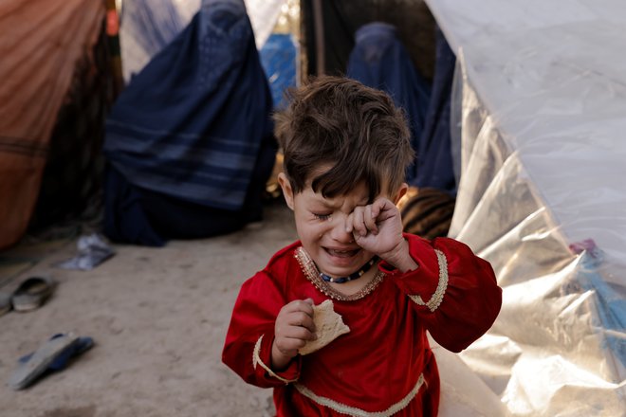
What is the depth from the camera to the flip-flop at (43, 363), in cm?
221.5
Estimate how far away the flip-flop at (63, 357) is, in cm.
235.0
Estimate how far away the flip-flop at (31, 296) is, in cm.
289.3
